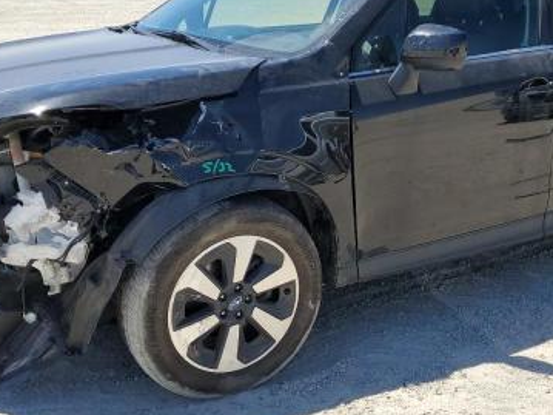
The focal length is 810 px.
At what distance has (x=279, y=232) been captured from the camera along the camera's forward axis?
3.25 metres

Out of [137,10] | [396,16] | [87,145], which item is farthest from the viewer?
[137,10]

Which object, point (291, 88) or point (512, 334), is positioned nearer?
point (291, 88)

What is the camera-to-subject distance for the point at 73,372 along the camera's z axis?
3536 millimetres

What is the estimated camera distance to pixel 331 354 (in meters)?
3.71

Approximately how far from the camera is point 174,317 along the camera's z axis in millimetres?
3151

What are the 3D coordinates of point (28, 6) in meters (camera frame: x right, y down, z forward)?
(-7.35, -5.95, 24.17)

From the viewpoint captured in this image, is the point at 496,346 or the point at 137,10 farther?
the point at 137,10

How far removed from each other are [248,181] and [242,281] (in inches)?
16.3

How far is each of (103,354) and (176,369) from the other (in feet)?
2.01

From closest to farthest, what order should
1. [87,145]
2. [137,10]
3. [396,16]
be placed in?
[87,145], [396,16], [137,10]

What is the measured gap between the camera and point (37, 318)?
10.5ft

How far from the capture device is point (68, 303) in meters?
3.17

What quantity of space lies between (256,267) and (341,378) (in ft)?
2.10

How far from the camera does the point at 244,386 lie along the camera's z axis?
3367 mm

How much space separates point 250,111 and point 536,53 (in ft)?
5.43

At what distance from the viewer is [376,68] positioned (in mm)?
3444

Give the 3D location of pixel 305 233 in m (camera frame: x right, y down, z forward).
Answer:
(0.12, 0.11, 3.33)

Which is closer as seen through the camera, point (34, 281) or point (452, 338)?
point (34, 281)

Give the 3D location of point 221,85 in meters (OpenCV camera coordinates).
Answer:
(-0.21, -0.47, 3.13)

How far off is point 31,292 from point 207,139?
0.92m

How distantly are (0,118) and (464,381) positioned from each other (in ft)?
7.10

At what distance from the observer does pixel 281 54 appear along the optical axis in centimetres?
338
